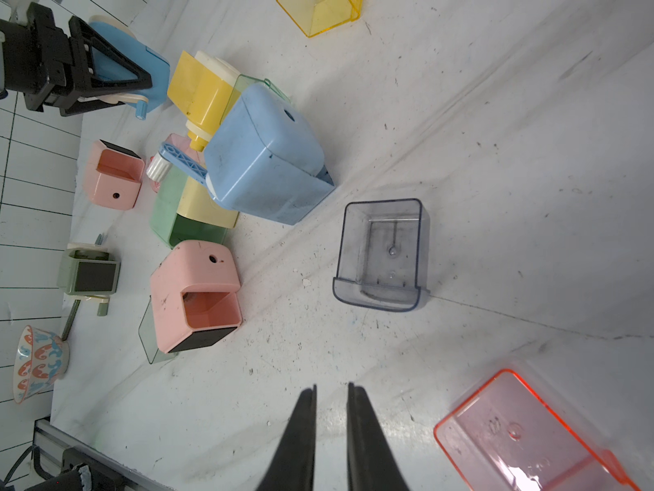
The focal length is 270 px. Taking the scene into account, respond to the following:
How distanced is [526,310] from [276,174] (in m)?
0.160

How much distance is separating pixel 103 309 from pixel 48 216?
36.1cm

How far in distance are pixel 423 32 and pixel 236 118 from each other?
14.5cm

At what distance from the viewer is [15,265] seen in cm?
56.9

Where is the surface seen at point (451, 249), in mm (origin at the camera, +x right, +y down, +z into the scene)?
(77, 2, 168)

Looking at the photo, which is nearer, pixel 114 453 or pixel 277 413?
pixel 277 413

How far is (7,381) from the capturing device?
0.535 m

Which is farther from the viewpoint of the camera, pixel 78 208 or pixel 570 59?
pixel 78 208

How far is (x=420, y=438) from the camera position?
0.165m

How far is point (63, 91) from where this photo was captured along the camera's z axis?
11.29 inches

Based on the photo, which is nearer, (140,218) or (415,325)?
(415,325)

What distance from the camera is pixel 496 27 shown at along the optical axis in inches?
6.62

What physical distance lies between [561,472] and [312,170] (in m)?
0.200

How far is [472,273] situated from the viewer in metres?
0.160

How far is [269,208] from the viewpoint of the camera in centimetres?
19.9

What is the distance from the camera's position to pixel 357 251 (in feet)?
0.652

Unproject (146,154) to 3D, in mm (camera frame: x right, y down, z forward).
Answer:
(-279, -132, 430)

